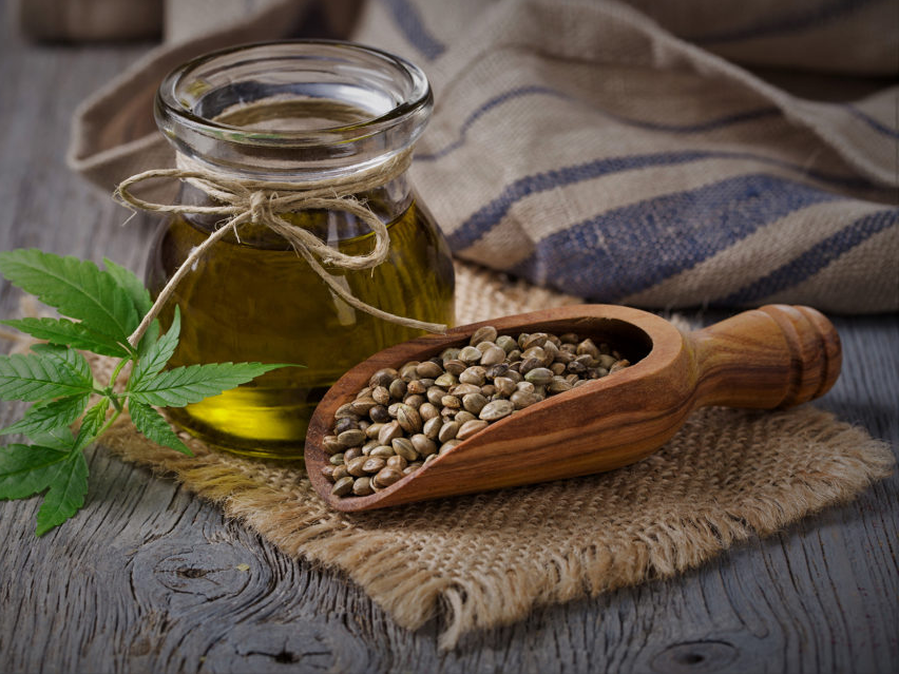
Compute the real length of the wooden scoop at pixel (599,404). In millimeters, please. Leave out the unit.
87
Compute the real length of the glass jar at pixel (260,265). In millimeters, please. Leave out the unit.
69
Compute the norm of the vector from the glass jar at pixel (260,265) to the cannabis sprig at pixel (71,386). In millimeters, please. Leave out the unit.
37
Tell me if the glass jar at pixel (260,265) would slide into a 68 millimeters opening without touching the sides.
yes
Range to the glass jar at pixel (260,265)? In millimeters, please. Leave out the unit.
262
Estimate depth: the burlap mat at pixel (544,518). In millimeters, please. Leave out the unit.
255
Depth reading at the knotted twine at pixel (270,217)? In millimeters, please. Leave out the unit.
256
